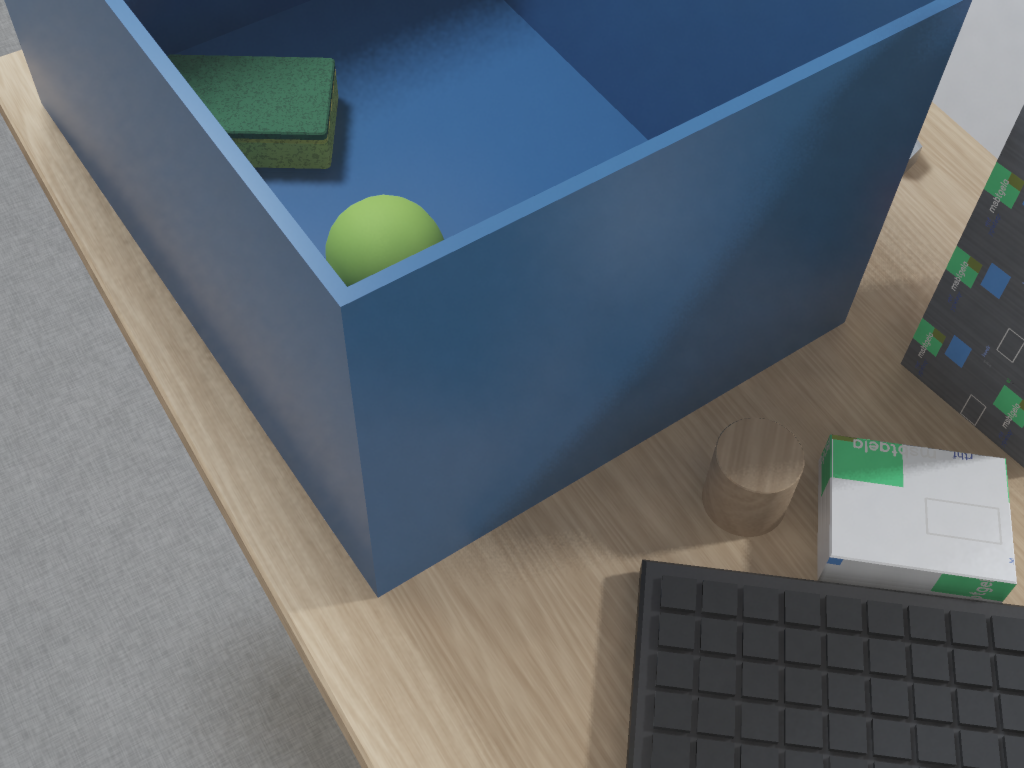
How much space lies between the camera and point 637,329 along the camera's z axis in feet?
1.84

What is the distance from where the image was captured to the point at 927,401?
0.68 meters

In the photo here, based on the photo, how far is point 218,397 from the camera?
664 millimetres

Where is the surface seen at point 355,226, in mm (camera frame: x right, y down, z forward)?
(-79, -80, 647)

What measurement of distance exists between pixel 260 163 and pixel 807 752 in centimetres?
44.6

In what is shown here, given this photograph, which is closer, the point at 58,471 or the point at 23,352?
the point at 58,471

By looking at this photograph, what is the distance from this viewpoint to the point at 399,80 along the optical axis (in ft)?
2.63

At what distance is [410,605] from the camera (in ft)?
1.97

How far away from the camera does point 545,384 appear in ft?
1.79

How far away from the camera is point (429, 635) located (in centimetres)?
59.1

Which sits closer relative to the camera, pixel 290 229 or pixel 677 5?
pixel 290 229

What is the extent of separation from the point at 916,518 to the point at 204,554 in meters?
0.88

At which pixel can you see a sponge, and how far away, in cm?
(269, 105), 74.2 cm

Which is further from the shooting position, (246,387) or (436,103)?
(436,103)

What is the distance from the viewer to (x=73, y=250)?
1.54 m

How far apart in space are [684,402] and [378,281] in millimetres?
264

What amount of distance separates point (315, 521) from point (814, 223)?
0.910 ft

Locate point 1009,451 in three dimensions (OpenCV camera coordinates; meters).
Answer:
(0.256, 0.035, 0.655)

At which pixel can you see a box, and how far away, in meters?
[914, 520], 0.603 meters
